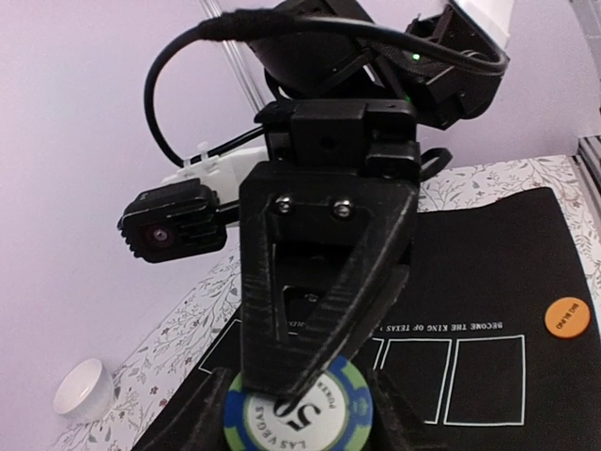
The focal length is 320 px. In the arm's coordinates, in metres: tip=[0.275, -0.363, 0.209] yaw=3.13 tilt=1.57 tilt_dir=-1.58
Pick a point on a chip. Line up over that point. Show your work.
Chip: pixel (331, 418)
Going straight down, the gripper lands at: (299, 383)
Offset right in the image ≈ 0.013 m
Offset up in the image ≈ -0.022 m
Image right, in the arm's axes = (cos(yaw), sin(yaw)) = (cos(3.13), sin(3.13)) = (-1.000, 0.012)
Image up, in the arm's axes = (-sin(yaw), cos(yaw)) = (-0.012, -1.000)
Move = offset right × image right + offset up × image up = 0.013 × (-1.000, 0.012) + (-0.022) × (-0.012, -1.000) = (-0.013, 0.022) m
New position = tip + move = (0.275, -0.363) + (-0.013, 0.022) = (0.262, -0.341) m
Length of the move = √((-0.013)² + 0.022²) = 0.026 m
Lined up before moving (within 0.02 m)? 0.026 ≥ 0.02, so no
